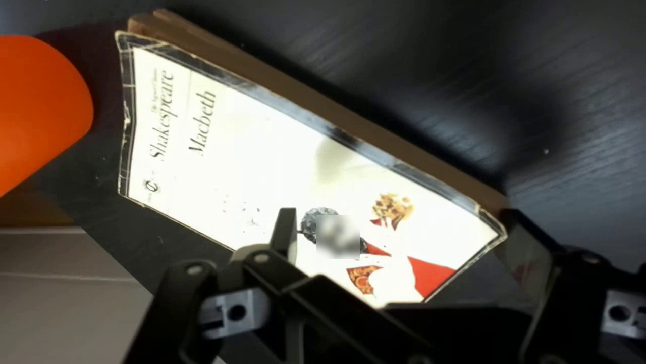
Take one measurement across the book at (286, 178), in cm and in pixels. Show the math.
True size ≈ 17.4 cm
Endpoints: (123, 91), (460, 272)
Size in pixels = sqrt((460 - 123)^2 + (272 - 91)^2) = 383 px
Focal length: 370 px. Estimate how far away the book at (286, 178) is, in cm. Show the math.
Distance = focal length * true size / size in pixels = 370 * 17.4 / 383 = 16.8 cm
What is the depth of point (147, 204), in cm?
20.7
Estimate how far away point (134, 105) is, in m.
0.17
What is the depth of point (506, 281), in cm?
19.3
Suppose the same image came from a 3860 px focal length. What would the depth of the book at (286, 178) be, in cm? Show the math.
Distance = focal length * true size / size in pixels = 3860 * 17.4 / 383 = 175.4 cm
